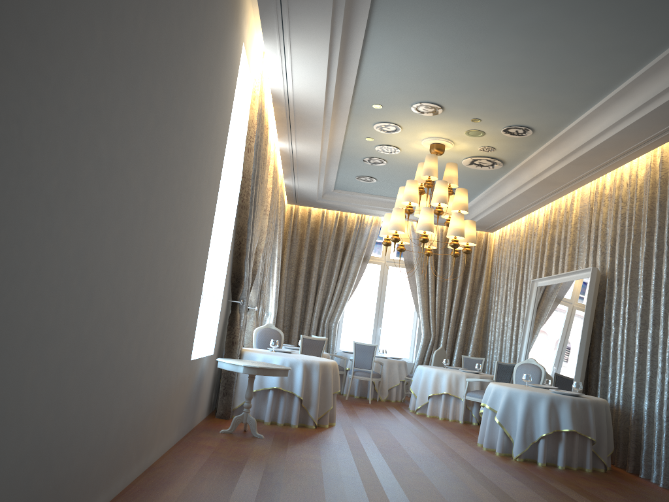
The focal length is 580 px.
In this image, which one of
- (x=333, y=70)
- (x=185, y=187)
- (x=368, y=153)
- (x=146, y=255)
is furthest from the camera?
(x=368, y=153)

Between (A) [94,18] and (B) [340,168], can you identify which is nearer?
(A) [94,18]

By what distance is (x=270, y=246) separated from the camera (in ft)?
34.0

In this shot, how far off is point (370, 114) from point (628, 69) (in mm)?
3351

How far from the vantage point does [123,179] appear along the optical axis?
9.99ft

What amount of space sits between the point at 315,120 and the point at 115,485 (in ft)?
18.3

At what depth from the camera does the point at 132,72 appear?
9.72 ft

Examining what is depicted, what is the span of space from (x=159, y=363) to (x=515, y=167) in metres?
7.18

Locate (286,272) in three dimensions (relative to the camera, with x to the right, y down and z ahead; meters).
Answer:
(-1.11, 0.51, 13.44)

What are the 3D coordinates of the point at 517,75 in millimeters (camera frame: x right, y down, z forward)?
(2053, -1972, 6514)

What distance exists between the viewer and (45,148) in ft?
7.09

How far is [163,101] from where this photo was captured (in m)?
3.55

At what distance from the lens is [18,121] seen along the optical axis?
1.95m

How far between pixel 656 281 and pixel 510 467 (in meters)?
2.96

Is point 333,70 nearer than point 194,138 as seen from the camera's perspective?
No

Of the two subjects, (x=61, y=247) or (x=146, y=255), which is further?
(x=146, y=255)

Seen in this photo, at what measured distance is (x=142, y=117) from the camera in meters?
3.21

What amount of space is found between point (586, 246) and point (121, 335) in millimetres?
7789

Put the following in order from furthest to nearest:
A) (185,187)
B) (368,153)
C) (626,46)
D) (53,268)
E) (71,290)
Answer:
(368,153) > (626,46) > (185,187) > (71,290) > (53,268)

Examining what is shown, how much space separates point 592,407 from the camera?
22.8 ft

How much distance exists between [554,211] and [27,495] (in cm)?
1000

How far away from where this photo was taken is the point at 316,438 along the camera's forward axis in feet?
21.7

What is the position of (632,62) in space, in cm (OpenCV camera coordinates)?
(305, -192, 592)
